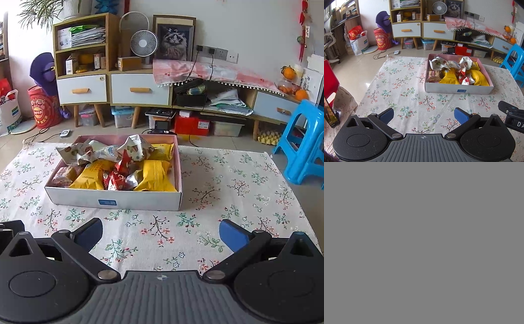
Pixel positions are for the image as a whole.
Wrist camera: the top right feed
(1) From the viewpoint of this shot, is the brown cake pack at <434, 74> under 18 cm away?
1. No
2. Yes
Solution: 1
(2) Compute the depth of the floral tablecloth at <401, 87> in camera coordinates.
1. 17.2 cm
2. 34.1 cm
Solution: 2
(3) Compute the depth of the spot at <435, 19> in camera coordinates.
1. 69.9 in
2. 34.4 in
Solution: 2
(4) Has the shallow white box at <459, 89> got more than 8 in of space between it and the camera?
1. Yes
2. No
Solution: 1
